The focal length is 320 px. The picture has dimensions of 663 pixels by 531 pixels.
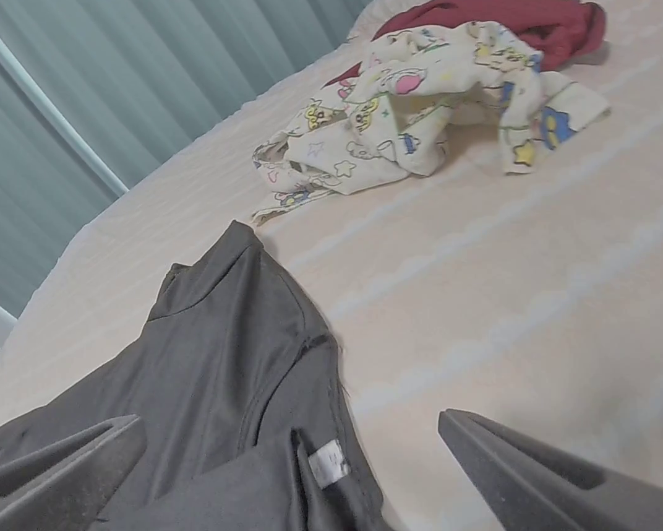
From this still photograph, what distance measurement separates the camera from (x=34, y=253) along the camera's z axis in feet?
4.919

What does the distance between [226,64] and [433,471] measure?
158.9 centimetres

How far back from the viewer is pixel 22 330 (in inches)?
27.58

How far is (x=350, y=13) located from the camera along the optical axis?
50.02 inches

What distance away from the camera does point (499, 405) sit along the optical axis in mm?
152

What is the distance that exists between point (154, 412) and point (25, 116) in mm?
1812

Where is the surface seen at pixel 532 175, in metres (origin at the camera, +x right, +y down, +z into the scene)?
(0.164, -0.071, 0.236)

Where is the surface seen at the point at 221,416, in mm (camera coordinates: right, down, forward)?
(-76, 108, 207)

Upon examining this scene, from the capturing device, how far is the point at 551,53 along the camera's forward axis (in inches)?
11.87

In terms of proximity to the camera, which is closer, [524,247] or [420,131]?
[524,247]

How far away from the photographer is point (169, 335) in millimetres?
303

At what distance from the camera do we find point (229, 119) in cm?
106.5

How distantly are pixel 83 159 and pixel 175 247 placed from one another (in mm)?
1401

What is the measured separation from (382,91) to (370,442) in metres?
0.296

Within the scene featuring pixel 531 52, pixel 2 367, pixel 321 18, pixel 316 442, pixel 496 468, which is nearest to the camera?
pixel 496 468

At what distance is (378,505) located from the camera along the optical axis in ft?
0.463

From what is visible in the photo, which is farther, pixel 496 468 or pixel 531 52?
pixel 531 52

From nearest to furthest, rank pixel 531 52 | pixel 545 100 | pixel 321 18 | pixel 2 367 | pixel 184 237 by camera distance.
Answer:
pixel 531 52, pixel 545 100, pixel 184 237, pixel 2 367, pixel 321 18

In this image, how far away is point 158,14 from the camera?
1032 millimetres

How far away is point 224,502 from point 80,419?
25.1cm

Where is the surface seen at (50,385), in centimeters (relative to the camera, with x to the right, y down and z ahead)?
(-45.1, 20.2, 38.3)

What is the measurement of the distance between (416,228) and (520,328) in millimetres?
117

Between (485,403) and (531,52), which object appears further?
(531,52)
